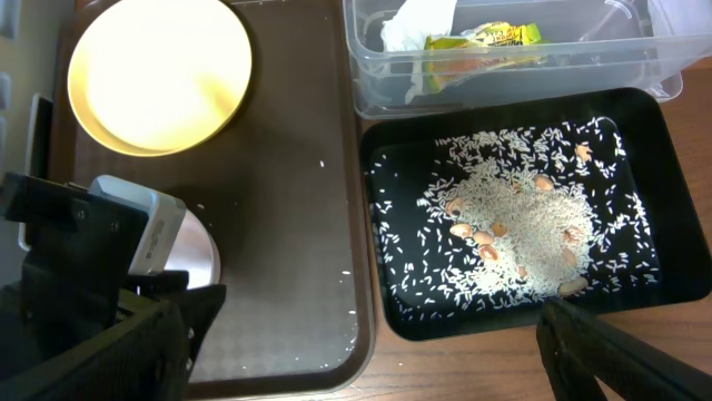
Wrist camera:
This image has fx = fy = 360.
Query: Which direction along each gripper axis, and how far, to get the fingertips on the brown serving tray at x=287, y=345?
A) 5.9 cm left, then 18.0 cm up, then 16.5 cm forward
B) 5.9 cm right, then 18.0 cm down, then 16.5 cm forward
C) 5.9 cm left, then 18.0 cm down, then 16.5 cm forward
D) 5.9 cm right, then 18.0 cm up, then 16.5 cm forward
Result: C
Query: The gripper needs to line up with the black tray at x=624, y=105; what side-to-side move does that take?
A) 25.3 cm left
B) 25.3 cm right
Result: B
